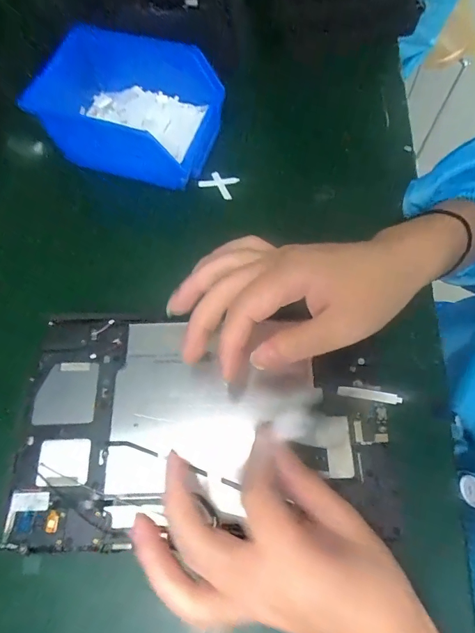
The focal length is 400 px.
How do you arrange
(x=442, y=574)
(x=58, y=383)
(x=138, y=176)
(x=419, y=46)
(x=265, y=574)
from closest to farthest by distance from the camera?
(x=265, y=574) < (x=442, y=574) < (x=58, y=383) < (x=138, y=176) < (x=419, y=46)

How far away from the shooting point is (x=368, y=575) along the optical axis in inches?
7.30

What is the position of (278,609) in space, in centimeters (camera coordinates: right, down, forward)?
(1.8, 13.0, 17.7)

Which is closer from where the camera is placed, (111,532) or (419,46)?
(111,532)

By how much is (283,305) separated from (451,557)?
7.35 inches

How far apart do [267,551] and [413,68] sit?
1.108 m

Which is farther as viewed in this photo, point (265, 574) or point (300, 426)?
point (300, 426)

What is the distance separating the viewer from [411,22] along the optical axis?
491mm

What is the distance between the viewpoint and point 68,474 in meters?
0.257

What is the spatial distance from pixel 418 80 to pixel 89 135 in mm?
978

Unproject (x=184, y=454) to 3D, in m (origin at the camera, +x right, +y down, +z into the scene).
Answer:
(-0.035, 0.091, 0.264)

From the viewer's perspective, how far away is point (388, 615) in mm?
182

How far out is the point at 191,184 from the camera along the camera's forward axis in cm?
37.4

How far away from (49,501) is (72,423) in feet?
0.158

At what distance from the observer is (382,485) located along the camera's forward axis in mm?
254

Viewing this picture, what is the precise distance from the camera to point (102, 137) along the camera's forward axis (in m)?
0.332

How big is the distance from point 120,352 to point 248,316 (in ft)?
0.378

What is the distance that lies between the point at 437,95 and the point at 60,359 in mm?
1221

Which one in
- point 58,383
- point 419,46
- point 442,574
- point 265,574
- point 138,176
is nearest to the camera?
point 265,574

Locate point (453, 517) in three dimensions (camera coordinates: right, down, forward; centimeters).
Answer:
(13.7, 12.8, 25.5)

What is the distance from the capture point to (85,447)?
10.41 inches

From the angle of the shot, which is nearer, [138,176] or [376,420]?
[376,420]

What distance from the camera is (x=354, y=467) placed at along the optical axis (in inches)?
10.11
